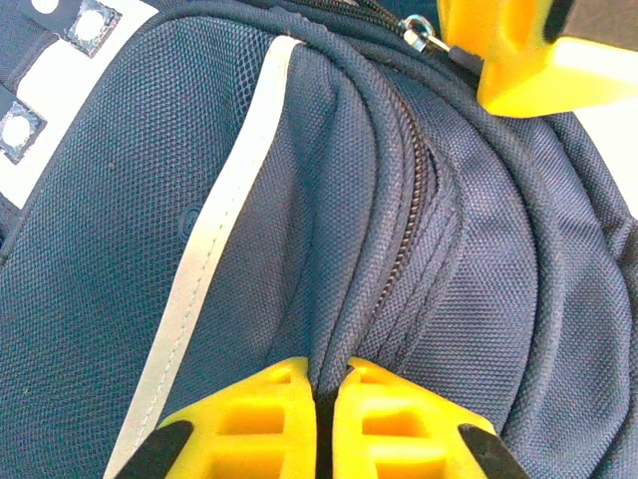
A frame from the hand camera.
### checking depth order, the spot at (383, 412) or the spot at (527, 313) nearer the camera?
[A] the spot at (527, 313)
[B] the spot at (383, 412)
[B] the spot at (383, 412)

### What's the distance to the spot at (593, 340) from the camera position?
[A] 0.099 m
[B] 0.144 m
[A] 0.099 m

### From where this photo was taken, how far away is the spot at (169, 151)?
[A] 0.201 m
[B] 0.105 m
[B] 0.105 m

### Tell me if the spot at (312, 36) is beyond 0.05 m from the camera.
[A] Yes
[B] No
[A] Yes

### From the camera, how far is the spot at (337, 264)?
[A] 0.162 m
[B] 0.082 m
[B] 0.082 m

### Depth to the spot at (356, 363), please.
[A] 0.168 m
[B] 0.085 m
[B] 0.085 m

